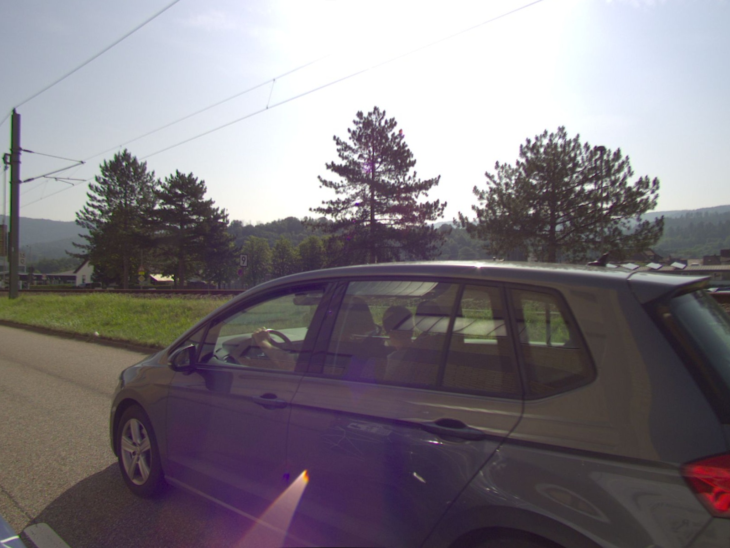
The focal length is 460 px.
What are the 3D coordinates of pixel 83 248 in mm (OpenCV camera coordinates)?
(-31569, -2797, 49006)

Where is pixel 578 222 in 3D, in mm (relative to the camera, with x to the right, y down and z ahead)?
(11093, -2641, 24614)

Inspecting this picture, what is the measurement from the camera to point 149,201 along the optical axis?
51.4 metres

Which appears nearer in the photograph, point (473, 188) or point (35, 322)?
point (35, 322)

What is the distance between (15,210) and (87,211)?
30845 millimetres

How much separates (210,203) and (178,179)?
4.49m

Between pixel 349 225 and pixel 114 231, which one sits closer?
pixel 349 225

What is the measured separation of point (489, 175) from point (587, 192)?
16.4 feet

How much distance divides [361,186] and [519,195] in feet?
41.0

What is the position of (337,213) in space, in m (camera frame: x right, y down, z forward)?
(-1.82, -3.83, 29.84)

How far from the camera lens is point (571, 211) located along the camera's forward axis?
2589 cm

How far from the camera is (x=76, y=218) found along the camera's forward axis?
161 ft

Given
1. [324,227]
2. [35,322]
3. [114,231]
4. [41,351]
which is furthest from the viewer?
[114,231]

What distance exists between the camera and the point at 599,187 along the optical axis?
23.8 meters

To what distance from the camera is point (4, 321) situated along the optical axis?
51.1 ft

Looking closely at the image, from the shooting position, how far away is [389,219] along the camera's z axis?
30.4 meters

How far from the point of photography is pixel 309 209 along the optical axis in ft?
96.4

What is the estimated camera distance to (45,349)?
9.86 m

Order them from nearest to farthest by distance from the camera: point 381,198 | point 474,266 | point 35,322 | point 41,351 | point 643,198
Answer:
point 474,266
point 41,351
point 35,322
point 643,198
point 381,198

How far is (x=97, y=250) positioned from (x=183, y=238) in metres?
16.4

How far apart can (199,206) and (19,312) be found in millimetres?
28257

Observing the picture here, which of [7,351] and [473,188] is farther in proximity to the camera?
[473,188]

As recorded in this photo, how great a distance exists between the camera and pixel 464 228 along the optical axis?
921 inches
